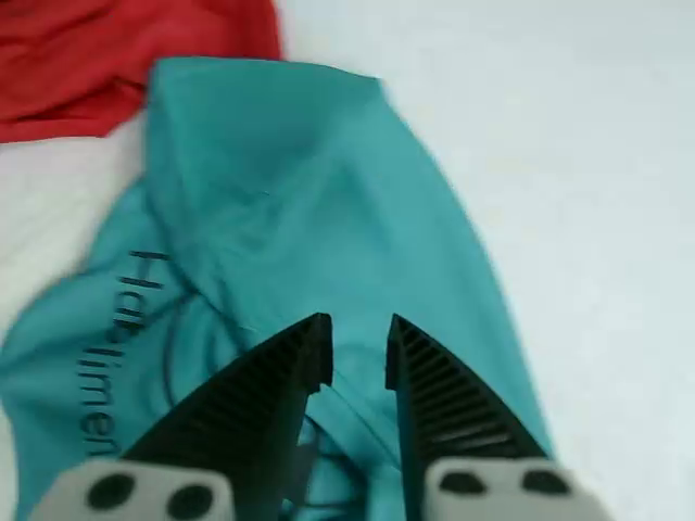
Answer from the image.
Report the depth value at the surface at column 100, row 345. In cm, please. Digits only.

23.1

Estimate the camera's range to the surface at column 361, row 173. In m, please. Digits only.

0.247

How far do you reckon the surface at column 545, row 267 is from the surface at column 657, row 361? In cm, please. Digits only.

7.1

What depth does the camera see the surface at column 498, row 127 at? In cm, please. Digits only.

26.9

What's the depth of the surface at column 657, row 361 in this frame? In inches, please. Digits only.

9.7

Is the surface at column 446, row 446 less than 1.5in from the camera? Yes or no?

no

